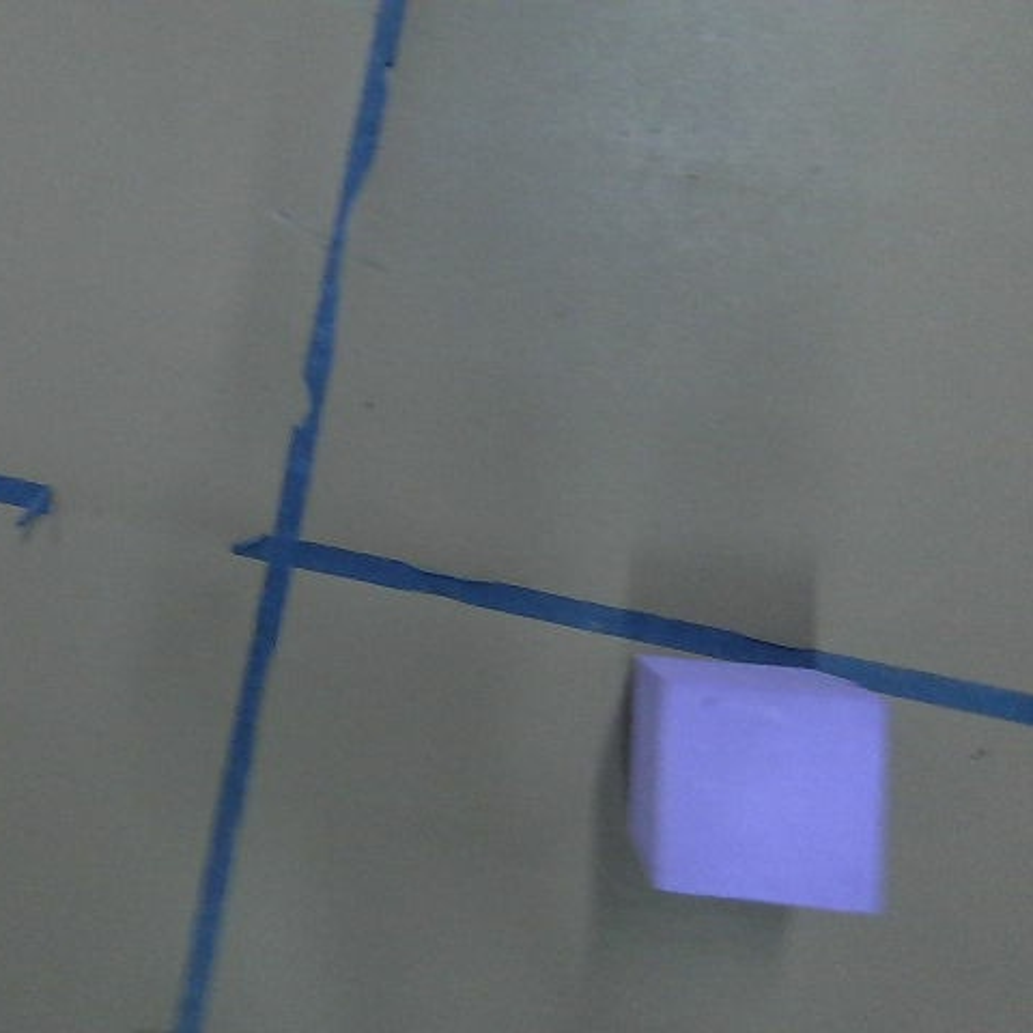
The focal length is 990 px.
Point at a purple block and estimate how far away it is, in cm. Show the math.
Location: (756, 762)
Edges: (753, 899), (766, 667)
Size in pixels = √((766 − 753)² + (899 − 667)²) = 232 px
True size ≈ 6.4 cm
Distance from the camera = focal length × true size / size in pixels = 990 × 6.4 / 232 = 27.3 cm
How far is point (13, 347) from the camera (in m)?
0.366
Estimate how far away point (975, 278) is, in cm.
33.0
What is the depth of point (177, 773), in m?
0.354
